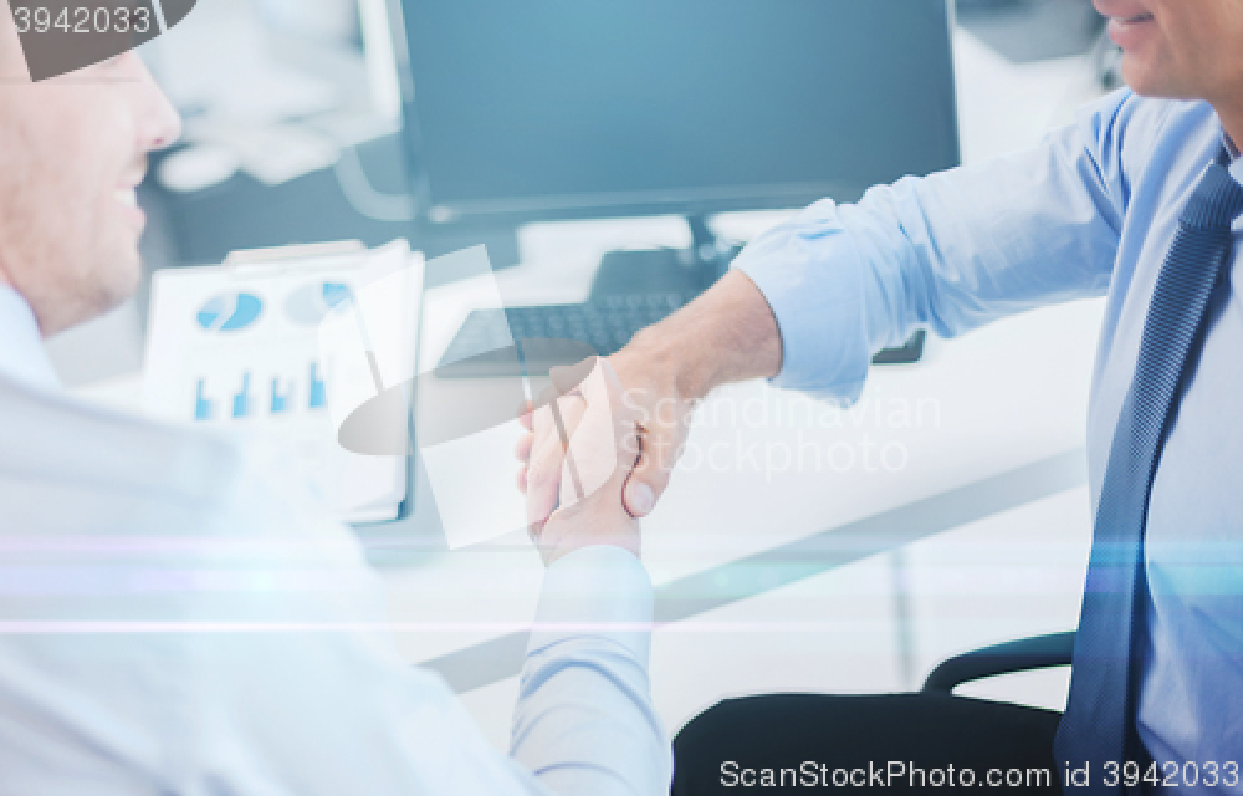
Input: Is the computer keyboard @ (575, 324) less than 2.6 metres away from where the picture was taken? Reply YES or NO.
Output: YES
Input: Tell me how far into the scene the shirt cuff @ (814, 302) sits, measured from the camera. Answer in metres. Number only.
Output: 1.041
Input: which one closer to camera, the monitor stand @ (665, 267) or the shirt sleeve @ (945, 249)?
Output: shirt sleeve
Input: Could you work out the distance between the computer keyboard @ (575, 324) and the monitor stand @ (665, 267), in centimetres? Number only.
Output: 13.3
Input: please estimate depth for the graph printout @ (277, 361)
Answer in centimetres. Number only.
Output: 109.5
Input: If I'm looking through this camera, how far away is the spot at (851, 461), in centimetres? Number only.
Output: 103.6
